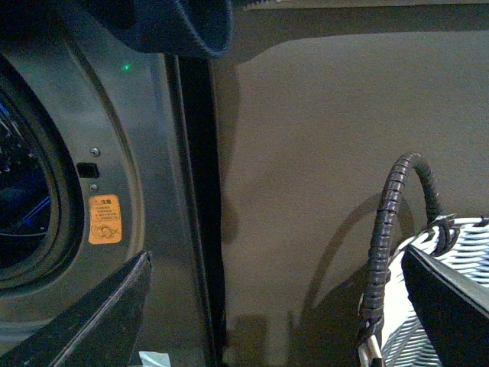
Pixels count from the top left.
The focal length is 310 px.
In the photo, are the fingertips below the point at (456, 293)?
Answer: No.
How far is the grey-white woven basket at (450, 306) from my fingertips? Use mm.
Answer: Close to 52 millimeters.
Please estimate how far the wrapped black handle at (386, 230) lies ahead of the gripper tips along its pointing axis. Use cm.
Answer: I'd say 5.5 centimeters.
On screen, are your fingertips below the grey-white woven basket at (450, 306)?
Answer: No.
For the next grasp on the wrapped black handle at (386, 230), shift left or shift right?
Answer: Easy: right.
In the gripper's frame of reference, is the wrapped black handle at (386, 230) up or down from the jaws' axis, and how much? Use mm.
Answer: Move 33 millimeters down.
